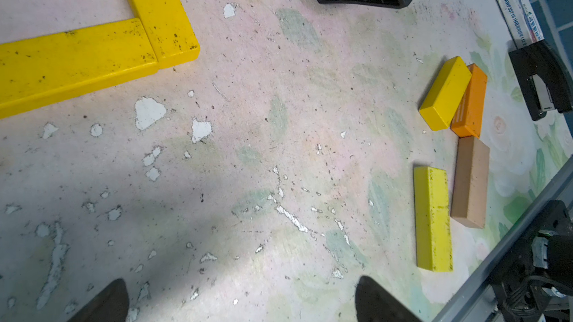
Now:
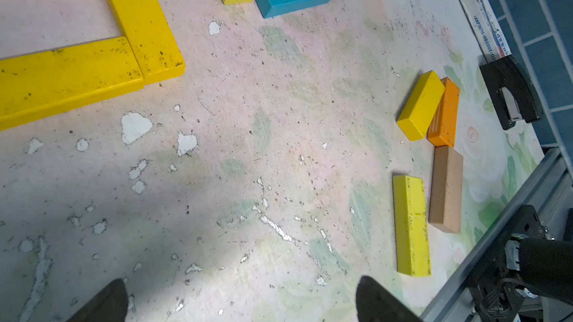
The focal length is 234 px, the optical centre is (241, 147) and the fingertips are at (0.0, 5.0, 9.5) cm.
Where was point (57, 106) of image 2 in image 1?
[71, 90]
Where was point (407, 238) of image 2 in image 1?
[428, 232]
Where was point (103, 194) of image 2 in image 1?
[118, 180]
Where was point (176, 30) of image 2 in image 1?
[190, 12]
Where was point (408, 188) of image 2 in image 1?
[430, 180]
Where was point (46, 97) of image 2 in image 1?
[60, 80]
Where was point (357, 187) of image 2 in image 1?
[376, 178]
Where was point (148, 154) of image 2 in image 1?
[162, 141]
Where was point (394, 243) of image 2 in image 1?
[414, 237]
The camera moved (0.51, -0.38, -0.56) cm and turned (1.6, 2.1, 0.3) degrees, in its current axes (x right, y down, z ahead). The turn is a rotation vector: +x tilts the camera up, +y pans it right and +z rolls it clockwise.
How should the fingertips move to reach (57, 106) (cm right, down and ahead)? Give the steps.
Match in image 1: (71, 90)
Lens distortion: small, but non-square pixels can throw off triangulation
Depth by eye ≈ 12.9 cm
Right of the camera = (x − centre x) × depth / focal length = (57 − 241) × 12.9 / 234 = -10.1 cm
Down from the camera = (y − centre y) × depth / focal length = (106 − 147) × 12.9 / 234 = -2.3 cm
From the fingertips = (right, down, depth) − fingertips = (-10.1, -2.3, 12.9) − (0.0, 5.0, 9.5) = (-10.1, -7.3, 3.4) cm
Between the fingers? no
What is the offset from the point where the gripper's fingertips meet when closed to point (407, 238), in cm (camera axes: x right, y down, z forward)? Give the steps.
Match in image 1: (428, 232)
Lens distortion: small
Without the rotation = (428, 232) rotated by (-1.6, -2.1, -0.3) degrees = (417, 236)
Parallax in x = 417 − 407 = 10 px
Pixels from centre = 417 − 241 = 176 px
Depth = (focal length × move right − pixels from centre × move ahead) / parallax = (234 × 0.51 − 176 × (-0.56)) / 10 = (119.34 − (-98.56)) / 10 = 217.9 / 10 = 21.8 cm
Right of the camera ≈ 15.5 cm
Down from the camera ≈ 7.9 cm
From the fingertips = (right, down, depth) − fingertips = (15.5, 7.9, 21.8) − (0.0, 5.0, 9.5) = (15.5, 2.9, 12.3) cm
Between the fingers? no
